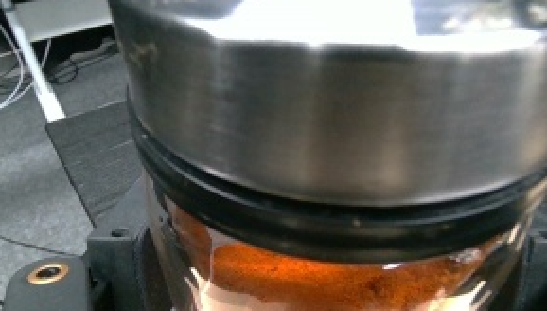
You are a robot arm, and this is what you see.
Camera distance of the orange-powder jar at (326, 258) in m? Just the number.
0.05
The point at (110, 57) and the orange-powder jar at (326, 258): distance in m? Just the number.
2.21
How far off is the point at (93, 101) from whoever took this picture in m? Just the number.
1.74
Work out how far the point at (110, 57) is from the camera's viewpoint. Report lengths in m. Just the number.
2.05
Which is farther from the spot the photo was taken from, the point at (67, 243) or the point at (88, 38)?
point at (88, 38)
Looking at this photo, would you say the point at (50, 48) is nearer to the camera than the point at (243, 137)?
no
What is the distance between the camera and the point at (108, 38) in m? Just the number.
2.12
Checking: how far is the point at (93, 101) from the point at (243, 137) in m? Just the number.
1.87
